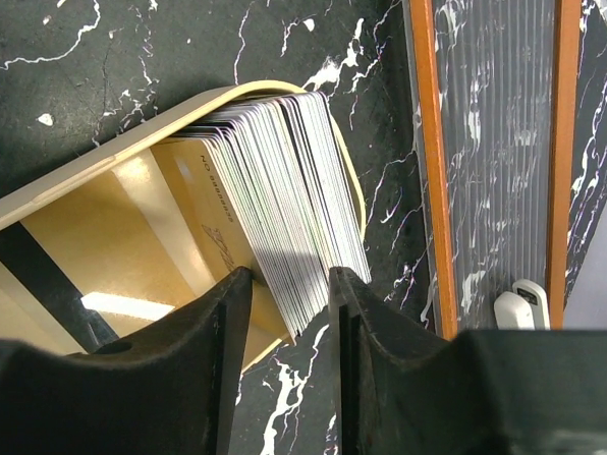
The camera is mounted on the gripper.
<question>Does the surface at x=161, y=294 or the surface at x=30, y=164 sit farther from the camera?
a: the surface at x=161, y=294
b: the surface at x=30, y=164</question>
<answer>a: the surface at x=161, y=294</answer>
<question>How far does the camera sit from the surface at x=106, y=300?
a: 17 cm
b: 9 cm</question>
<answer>a: 17 cm</answer>
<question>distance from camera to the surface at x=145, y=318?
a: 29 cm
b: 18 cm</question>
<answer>b: 18 cm</answer>
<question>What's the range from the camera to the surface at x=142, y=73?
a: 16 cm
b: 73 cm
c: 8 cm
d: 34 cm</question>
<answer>a: 16 cm</answer>
